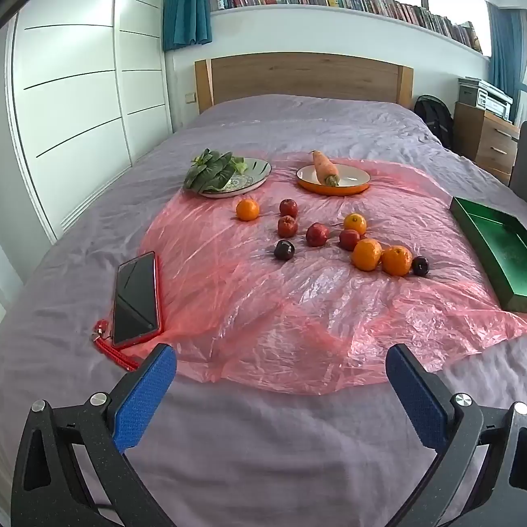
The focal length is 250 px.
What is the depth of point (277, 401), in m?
0.197
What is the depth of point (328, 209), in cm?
42.5
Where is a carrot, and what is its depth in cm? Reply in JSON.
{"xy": [325, 169], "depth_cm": 48.6}
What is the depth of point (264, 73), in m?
1.296
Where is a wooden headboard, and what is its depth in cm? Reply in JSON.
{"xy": [233, 77], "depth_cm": 131.5}
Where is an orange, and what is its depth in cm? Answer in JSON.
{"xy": [366, 255], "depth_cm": 31.4}
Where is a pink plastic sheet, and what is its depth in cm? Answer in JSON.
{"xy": [305, 324], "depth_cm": 24.8}
